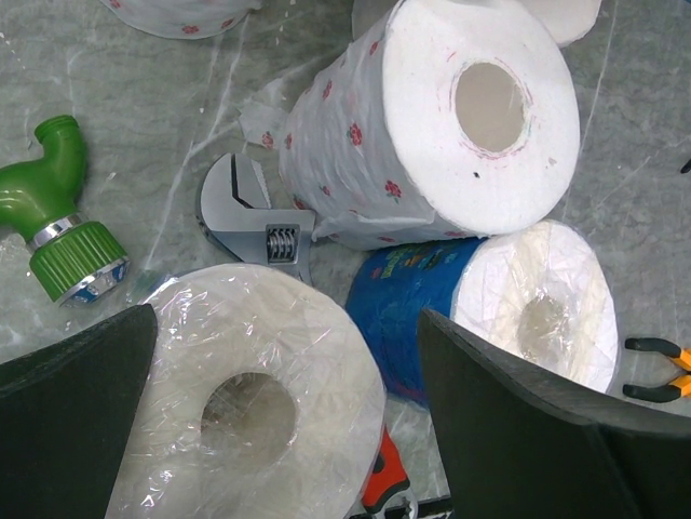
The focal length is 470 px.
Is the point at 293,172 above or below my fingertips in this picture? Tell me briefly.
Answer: In the picture, the point at 293,172 is above the fingertips.
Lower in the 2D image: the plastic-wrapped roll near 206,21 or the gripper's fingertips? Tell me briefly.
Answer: In the 2D image, the gripper's fingertips appear lower than the plastic-wrapped roll near 206,21.
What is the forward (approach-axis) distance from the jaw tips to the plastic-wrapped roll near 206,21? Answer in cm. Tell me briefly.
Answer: Approx. 17.7 centimeters.
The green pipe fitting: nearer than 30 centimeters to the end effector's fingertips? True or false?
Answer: true
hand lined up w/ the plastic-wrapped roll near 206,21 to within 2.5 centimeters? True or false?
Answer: false
